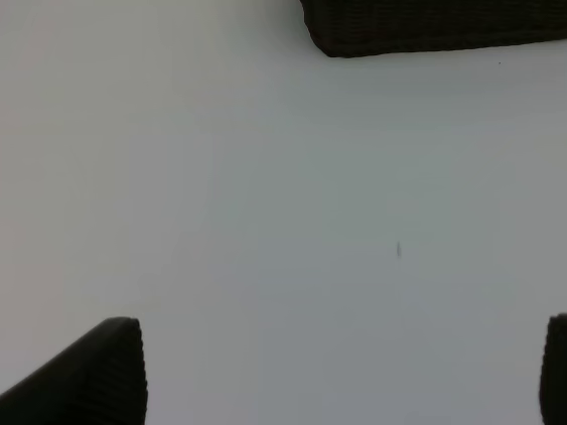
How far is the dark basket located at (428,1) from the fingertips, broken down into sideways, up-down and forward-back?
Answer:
right: 3.0 inches, then up: 0.9 inches, then forward: 15.0 inches
